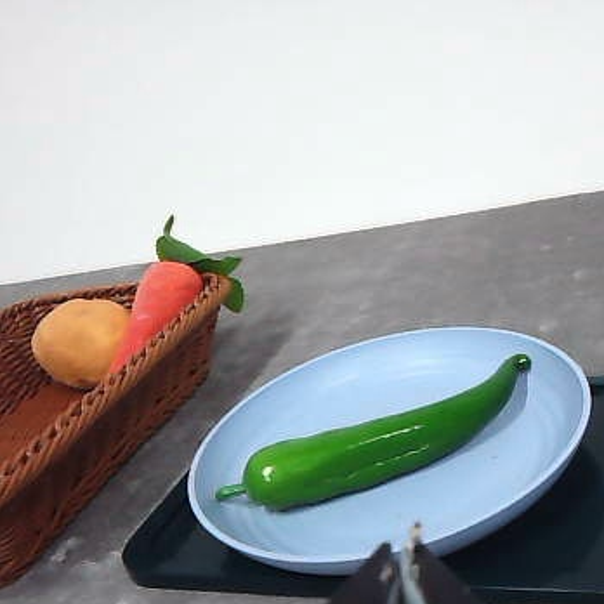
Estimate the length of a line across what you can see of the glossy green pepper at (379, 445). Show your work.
Actual size ≈ 3.0 cm
Endpoints: (370, 420), (392, 479)
Apparent size = sqrt((392 - 370)^2 + (479 - 420)^2) = 63 px
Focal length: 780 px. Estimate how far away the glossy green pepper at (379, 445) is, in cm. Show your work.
Depth = focal length * actual size / apparent size = 780 * 3.0 / 63 = 37.1 cm
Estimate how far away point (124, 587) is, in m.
0.369
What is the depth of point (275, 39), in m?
0.697
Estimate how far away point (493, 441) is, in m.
0.387
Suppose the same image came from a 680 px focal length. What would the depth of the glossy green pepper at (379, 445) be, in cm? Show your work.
Depth = focal length * actual size / apparent size = 680 * 3.0 / 63 = 32.4 cm
